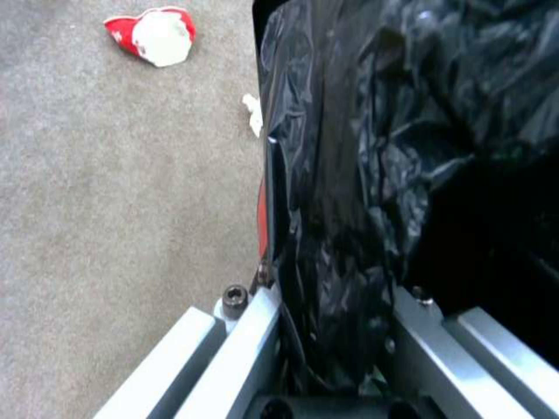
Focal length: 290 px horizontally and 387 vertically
Order the crinkly black bag @ x=361, y=174 and the tissue @ x=253, y=113 by distance to the camera: which is closest? Return JSON. Answer: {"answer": "crinkly black bag"}
From where this photo was taken, how far away is the surface at x=343, y=59, in cm? Return JSON. Answer: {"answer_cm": 6.5}
The surface at x=194, y=157 vs the surface at x=491, y=387: is the first one farther from the camera? Return JSON. Answer: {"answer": true}
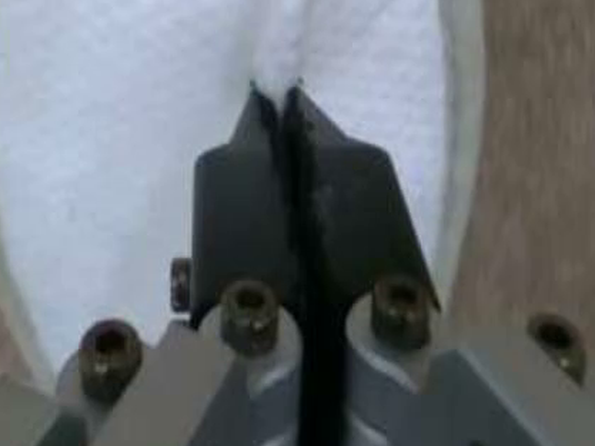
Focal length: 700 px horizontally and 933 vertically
Order the surface at x=482, y=402 and the slipper @ x=144, y=19 by distance to the camera: which is closest? Return JSON. Answer: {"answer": "surface at x=482, y=402"}
From where this photo was taken, how far away is the surface at x=515, y=13, in cm? Return JSON. Answer: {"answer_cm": 22.3}
The surface at x=240, y=281 vs the surface at x=581, y=277: is the first one farther from the camera? Return JSON. Answer: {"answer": false}
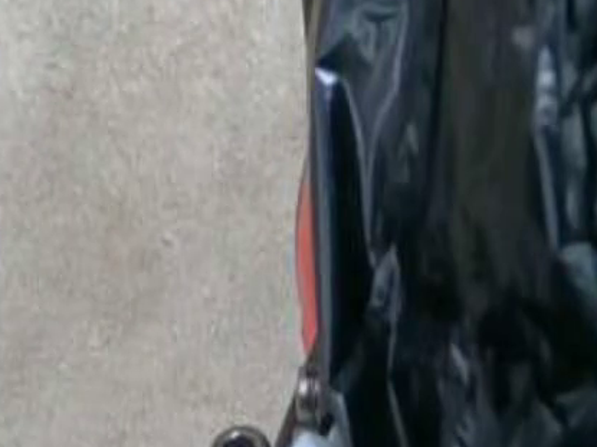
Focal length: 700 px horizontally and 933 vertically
Order the surface at x=517, y=278 and the surface at x=189, y=194 by distance to the camera: which is closest? Return JSON. Answer: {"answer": "surface at x=517, y=278"}
From where this photo was taken, how far away is the crinkly black liner @ x=551, y=82, in cm? Return JSON. Answer: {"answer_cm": 6.3}
The surface at x=16, y=240 vs the surface at x=475, y=338: is the first one farther from the camera? Return JSON. Answer: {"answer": true}
